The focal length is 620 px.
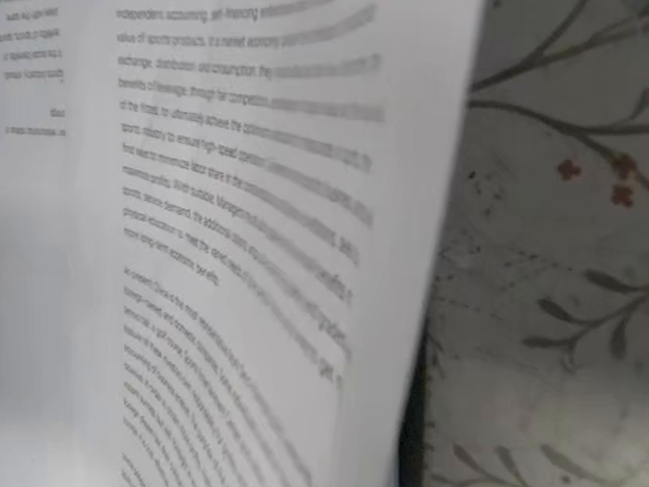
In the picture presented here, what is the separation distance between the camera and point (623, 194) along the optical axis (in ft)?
0.37

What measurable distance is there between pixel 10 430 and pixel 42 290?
76 mm

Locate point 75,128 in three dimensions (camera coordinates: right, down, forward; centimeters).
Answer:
(-8.5, -3.7, 21.3)

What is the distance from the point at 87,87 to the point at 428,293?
0.13 meters

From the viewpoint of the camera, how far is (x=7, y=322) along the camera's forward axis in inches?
10.34

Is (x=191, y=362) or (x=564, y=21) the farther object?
(x=191, y=362)

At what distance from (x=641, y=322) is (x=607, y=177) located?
0.03m

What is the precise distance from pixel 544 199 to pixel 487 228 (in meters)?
0.01

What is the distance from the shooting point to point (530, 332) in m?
0.13

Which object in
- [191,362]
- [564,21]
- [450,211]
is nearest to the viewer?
[564,21]

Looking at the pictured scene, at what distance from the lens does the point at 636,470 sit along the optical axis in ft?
0.40

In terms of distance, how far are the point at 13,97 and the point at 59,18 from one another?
42 mm

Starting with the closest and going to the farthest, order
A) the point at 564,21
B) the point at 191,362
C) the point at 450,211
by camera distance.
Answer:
the point at 564,21, the point at 450,211, the point at 191,362

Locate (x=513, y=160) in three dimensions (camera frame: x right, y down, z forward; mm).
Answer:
(38, -16, 126)

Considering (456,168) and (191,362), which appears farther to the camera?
(191,362)

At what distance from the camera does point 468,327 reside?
0.453 ft

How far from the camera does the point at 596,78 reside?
113 mm

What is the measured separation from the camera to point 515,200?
5.00 inches

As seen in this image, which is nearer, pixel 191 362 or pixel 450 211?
pixel 450 211

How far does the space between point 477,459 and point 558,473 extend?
0.060 feet

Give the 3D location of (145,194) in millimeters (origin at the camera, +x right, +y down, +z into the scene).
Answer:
(-56, -15, 197)

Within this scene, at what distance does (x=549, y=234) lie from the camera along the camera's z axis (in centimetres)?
12.4

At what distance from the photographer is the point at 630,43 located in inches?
4.29
